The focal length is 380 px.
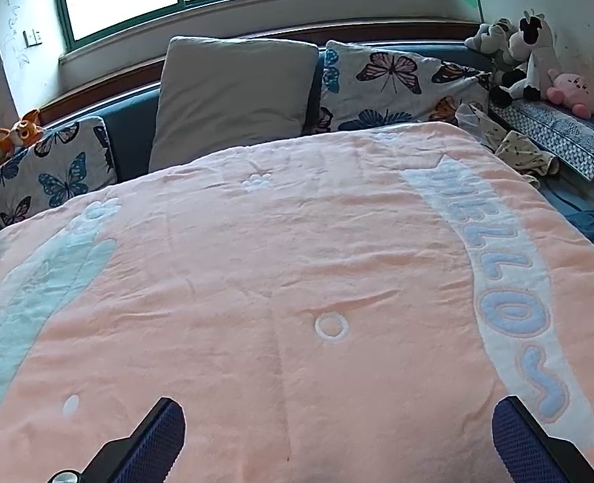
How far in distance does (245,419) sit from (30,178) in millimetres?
1345

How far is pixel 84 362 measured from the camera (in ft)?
0.961

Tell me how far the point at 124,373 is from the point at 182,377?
5.6 cm

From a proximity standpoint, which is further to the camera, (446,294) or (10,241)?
(10,241)

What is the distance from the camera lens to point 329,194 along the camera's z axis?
1.456ft

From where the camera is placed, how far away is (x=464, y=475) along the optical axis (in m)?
0.170

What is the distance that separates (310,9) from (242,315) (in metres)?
1.875

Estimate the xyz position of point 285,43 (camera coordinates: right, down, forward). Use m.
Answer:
(-0.051, -0.645, 1.132)

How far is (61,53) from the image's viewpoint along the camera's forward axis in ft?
5.384

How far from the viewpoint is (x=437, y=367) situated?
9.29 inches

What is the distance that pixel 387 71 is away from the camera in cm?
115.3

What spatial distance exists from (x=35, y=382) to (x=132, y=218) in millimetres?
262

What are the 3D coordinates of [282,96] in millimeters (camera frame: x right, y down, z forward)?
(-53, -463, 1167)

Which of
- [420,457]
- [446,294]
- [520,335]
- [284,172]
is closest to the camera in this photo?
[420,457]

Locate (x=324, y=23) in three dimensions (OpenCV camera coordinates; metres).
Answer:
(0.104, -1.051, 1.629)

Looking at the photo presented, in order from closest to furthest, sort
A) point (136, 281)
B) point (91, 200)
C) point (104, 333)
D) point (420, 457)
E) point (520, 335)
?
point (420, 457), point (520, 335), point (104, 333), point (136, 281), point (91, 200)

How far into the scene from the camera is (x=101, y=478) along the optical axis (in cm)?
6.7

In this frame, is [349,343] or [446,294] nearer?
[349,343]

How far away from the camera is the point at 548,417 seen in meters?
0.186

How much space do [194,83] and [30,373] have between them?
3.461 feet

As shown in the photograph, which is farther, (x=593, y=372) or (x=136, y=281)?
(x=136, y=281)

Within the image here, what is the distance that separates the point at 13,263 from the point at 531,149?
51.54 inches

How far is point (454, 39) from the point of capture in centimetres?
146.9
